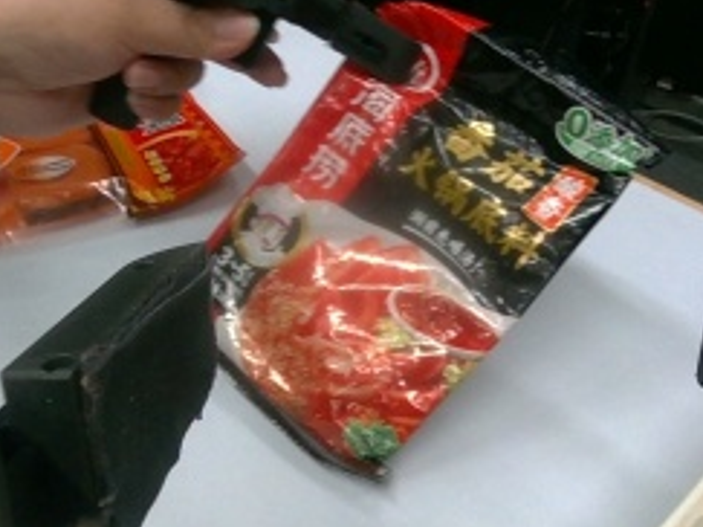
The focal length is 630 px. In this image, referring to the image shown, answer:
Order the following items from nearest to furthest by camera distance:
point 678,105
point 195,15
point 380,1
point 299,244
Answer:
point 195,15 → point 299,244 → point 380,1 → point 678,105

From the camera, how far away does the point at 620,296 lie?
1.241 ft

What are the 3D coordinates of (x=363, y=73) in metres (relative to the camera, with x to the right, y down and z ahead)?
(0.006, -0.092, 0.305)

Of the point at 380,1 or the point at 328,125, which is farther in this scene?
the point at 380,1

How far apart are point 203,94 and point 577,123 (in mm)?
390

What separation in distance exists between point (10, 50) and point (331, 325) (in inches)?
6.78

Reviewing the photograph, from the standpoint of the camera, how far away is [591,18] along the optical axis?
166.8cm

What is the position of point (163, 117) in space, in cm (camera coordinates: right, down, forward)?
(-8.9, -7.0, 30.4)

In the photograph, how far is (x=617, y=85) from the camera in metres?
1.712

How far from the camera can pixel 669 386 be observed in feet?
1.064

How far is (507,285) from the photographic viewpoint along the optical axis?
0.881 ft

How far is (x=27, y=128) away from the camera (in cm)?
29.3

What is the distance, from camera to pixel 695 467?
0.941 ft

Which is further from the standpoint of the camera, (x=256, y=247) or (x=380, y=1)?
(x=380, y=1)

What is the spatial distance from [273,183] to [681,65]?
2.197 meters

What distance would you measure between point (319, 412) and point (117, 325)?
219 mm

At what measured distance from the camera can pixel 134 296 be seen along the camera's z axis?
78 mm
